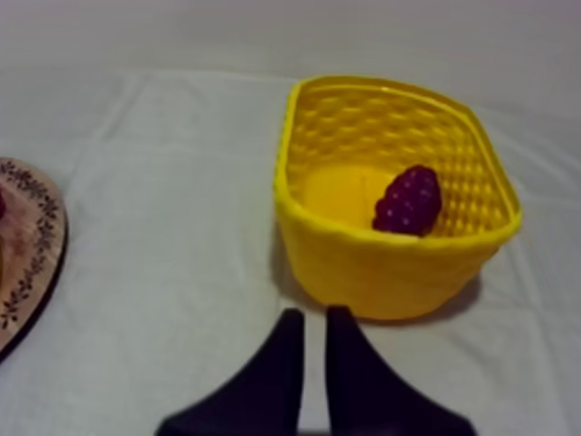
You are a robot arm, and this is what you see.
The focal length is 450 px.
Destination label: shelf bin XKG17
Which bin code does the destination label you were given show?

The label gives bin code XKG17.

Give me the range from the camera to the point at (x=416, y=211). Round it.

38 cm

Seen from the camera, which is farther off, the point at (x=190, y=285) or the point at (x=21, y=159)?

The point at (x=21, y=159)

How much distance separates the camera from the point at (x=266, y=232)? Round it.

42 cm

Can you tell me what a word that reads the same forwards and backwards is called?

It is called a palindrome.

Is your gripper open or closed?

It is slightly open, with a narrow gap between the fingers.

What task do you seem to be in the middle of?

I seem to be moving fruit-like items between a basket and a plate.

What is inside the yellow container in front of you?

A bumpy purple object, like a bunch of grapes.

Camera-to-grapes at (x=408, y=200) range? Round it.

38 cm

